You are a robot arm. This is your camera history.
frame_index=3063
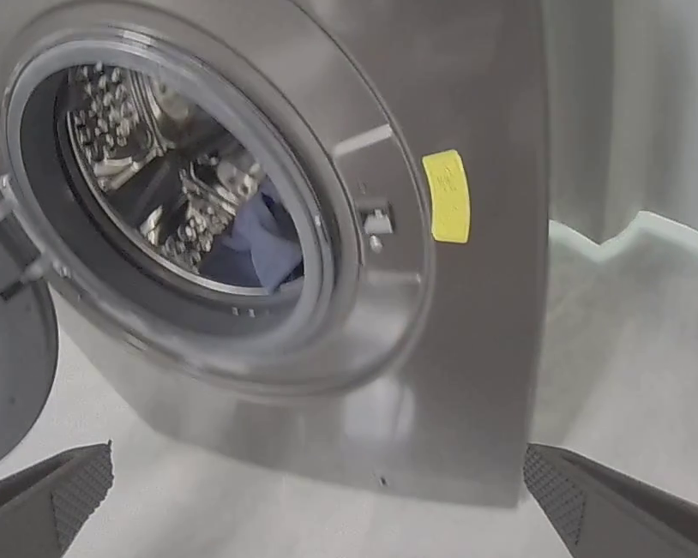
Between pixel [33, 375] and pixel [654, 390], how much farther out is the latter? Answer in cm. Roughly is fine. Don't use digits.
fifteen centimetres
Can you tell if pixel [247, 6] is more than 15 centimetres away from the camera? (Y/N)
Y
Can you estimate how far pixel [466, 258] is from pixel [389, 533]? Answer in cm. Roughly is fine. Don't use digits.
forty-six centimetres
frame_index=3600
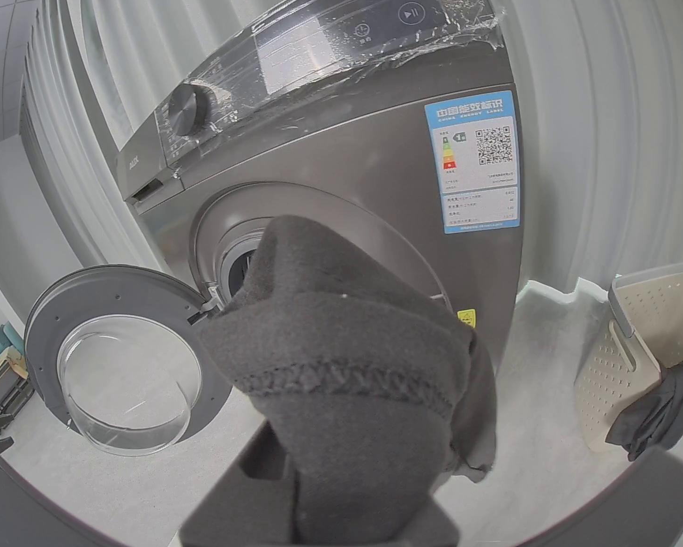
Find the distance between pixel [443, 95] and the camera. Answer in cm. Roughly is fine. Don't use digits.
fifteen centimetres
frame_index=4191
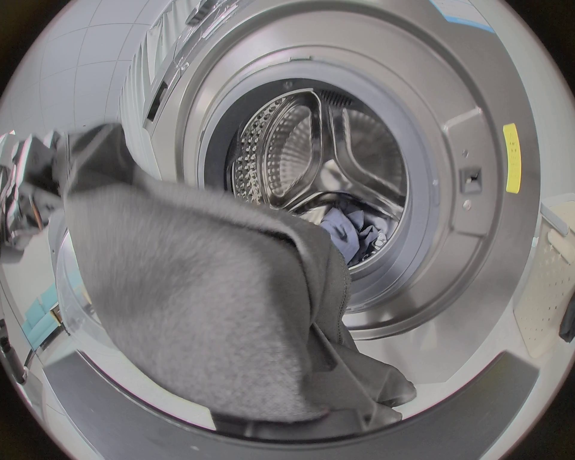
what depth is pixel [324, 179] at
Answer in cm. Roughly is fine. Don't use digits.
forty-two centimetres
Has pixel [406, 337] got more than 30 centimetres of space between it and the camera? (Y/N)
N
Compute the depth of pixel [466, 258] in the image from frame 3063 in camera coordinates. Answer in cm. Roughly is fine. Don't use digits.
twenty-seven centimetres
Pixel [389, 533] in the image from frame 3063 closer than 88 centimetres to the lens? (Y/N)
Y
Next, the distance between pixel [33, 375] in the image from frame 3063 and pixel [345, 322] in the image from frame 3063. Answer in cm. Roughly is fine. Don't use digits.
thirty-nine centimetres
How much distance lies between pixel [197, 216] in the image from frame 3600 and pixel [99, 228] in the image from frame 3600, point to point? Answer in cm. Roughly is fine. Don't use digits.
one hundred eighty-eight centimetres
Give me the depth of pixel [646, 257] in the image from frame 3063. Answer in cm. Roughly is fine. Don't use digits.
seventy-nine centimetres
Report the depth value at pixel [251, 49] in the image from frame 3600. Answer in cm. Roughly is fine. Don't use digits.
sixteen centimetres
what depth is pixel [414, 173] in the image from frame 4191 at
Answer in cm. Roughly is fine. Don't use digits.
ten centimetres
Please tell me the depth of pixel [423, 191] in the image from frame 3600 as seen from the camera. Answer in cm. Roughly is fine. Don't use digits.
twenty centimetres
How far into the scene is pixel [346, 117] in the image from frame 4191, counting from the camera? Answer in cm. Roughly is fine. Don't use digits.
thirty-four centimetres
